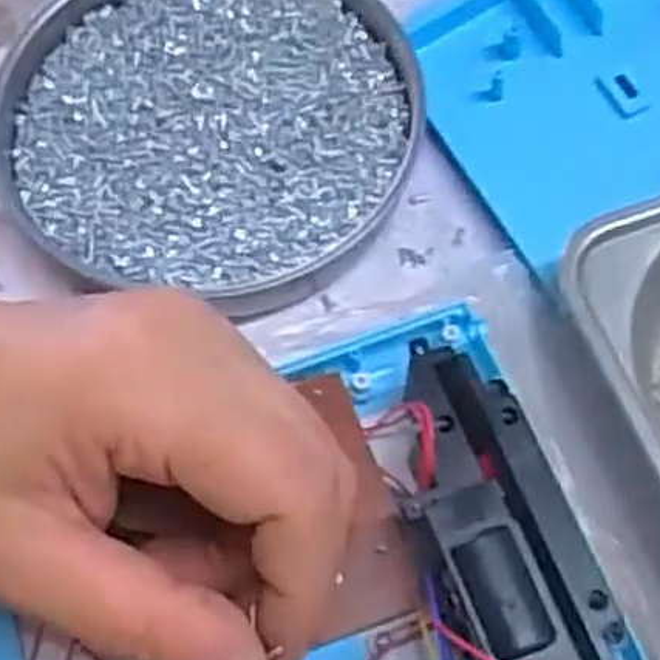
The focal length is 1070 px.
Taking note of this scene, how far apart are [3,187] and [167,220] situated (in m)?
0.056

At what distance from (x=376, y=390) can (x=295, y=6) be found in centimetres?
15.4

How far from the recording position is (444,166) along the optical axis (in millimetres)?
354

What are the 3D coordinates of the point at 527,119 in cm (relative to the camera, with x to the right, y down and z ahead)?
(6.8, -7.2, 36.6)

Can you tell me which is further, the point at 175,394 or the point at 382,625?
the point at 382,625

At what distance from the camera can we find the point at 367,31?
0.368 m

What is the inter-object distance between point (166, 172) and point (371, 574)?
6.21 inches

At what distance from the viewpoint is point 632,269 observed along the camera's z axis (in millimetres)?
309

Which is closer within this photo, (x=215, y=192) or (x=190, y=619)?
(x=190, y=619)

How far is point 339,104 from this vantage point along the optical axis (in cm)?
36.3

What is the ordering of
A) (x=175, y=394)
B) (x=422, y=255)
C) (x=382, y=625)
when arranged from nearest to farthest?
(x=175, y=394) → (x=382, y=625) → (x=422, y=255)

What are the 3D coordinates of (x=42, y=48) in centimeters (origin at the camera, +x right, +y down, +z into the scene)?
(-9.9, -9.7, 37.7)

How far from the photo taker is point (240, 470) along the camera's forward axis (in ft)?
0.674

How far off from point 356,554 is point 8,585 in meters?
0.089

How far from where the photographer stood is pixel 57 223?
34.6 cm

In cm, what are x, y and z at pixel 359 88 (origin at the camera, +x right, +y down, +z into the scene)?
(1.0, -8.1, 36.3)

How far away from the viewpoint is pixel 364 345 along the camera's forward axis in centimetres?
29.3

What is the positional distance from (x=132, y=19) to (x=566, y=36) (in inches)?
5.92

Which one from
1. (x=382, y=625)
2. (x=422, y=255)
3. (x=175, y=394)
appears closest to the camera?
(x=175, y=394)

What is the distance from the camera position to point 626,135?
1.164ft

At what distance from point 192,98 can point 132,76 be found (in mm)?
23

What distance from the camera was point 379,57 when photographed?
36.5cm
